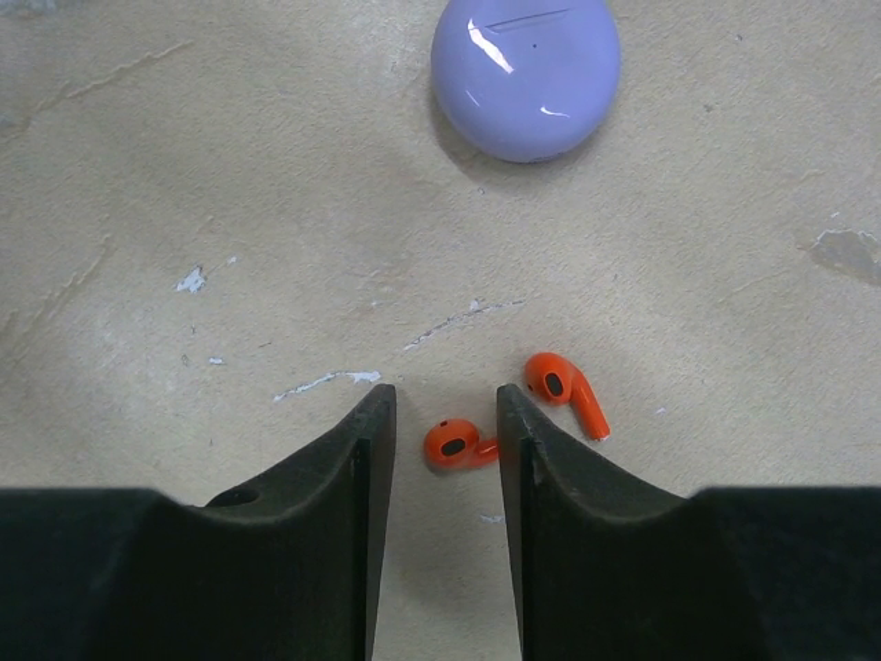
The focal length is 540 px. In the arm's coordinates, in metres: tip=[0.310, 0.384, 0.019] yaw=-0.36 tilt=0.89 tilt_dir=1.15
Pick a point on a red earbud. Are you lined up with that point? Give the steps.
Red earbud: pixel (555, 379)
Going straight down, the gripper lands at: (444, 393)
Gap right in the picture ~ 0.028 m
Gap up in the picture ~ 0.004 m
Picture right, in the arm's axes = (cos(yaw), sin(yaw)) = (cos(-0.36), sin(-0.36)) = (0.936, -0.352)
Picture up, in the arm's axes = (-sin(yaw), cos(yaw)) = (0.352, 0.936)
Move = gap right * picture right + gap up * picture up = 0.028 * (0.936, -0.352) + 0.004 * (0.352, 0.936) = (0.028, -0.006) m
Goal = tip + move = (0.310, 0.384) + (0.028, -0.006) = (0.338, 0.378) m
Distance to move = sqrt(0.028**2 + (-0.006)**2) = 0.029 m
Lined up (within 0.02 m)? 0.029 >= 0.02, so no
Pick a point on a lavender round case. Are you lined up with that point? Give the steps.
Lavender round case: pixel (525, 69)
Going straight down, the gripper lands at: (444, 393)
Gap right in the picture ~ 0.018 m
Gap up in the picture ~ 0.082 m
Picture right, in the arm's axes = (cos(yaw), sin(yaw)) = (cos(-0.36), sin(-0.36)) = (0.936, -0.352)
Picture up, in the arm's axes = (-sin(yaw), cos(yaw)) = (0.352, 0.936)
Move = gap right * picture right + gap up * picture up = 0.018 * (0.936, -0.352) + 0.082 * (0.352, 0.936) = (0.046, 0.070) m
Goal = tip + move = (0.310, 0.384) + (0.046, 0.070) = (0.356, 0.454) m
Distance to move = sqrt(0.046**2 + 0.070**2) = 0.084 m
Lined up (within 0.02 m)? 0.084 >= 0.02, so no
